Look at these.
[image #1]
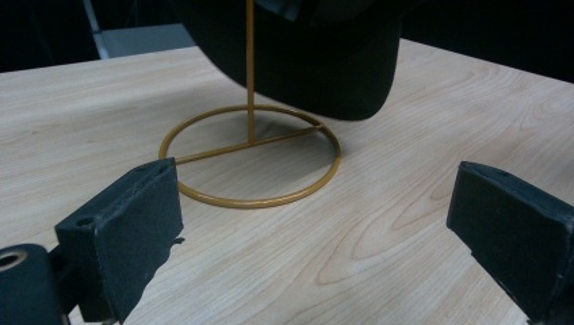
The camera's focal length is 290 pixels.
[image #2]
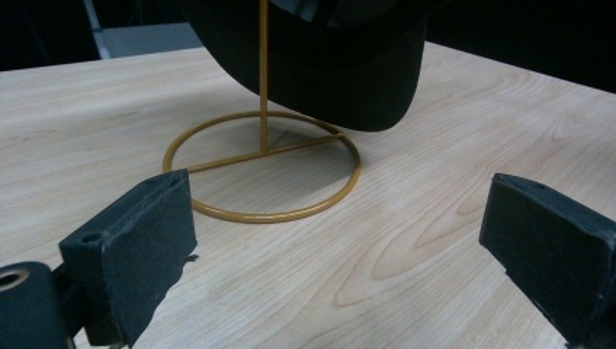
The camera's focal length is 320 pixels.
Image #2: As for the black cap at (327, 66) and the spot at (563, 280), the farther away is the black cap at (327, 66).
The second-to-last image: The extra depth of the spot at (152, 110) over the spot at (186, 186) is 106 millimetres.
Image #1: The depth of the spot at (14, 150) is 251 millimetres.
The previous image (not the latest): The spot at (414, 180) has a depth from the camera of 239 millimetres.
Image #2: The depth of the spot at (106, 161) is 249 millimetres.
